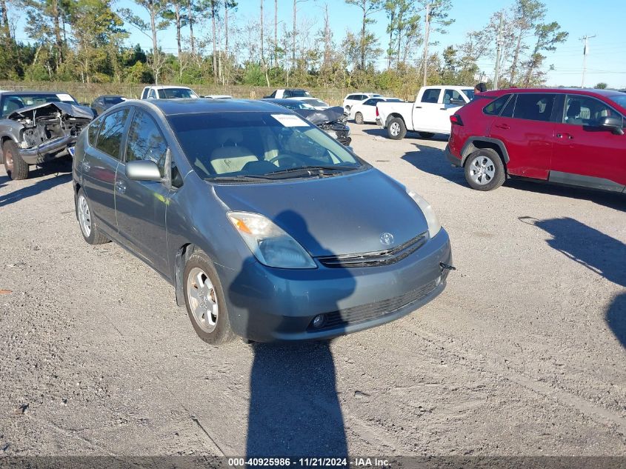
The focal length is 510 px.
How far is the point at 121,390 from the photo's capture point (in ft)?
10.4

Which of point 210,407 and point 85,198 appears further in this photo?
point 85,198

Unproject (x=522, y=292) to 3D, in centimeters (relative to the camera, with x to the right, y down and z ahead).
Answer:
(195, 54, 471)

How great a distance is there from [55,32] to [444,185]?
155ft

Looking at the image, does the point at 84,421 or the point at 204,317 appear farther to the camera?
the point at 204,317

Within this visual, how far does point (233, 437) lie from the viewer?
274 centimetres

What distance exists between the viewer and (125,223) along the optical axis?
4641 mm

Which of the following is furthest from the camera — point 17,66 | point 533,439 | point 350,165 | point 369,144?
point 17,66

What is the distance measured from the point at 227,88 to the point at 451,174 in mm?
33689

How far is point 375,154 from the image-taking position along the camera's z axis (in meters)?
14.9

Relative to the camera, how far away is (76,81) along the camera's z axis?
42.7 metres

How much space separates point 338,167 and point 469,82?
51557 millimetres

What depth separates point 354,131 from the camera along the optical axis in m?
23.3

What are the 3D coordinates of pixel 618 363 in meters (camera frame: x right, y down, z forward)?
(2.11, 0.89, 3.49)

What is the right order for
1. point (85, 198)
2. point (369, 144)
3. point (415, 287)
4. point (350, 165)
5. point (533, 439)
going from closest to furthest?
point (533, 439)
point (415, 287)
point (350, 165)
point (85, 198)
point (369, 144)

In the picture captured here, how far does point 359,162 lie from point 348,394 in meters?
2.26

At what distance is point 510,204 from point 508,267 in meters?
3.23

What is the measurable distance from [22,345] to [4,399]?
72 cm

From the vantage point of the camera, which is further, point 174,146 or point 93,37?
point 93,37

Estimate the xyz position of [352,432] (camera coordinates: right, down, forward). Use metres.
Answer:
(0.22, 1.09, 2.79)

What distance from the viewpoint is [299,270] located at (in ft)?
10.3

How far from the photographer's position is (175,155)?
3963mm

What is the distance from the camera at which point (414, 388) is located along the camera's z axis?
3.19m
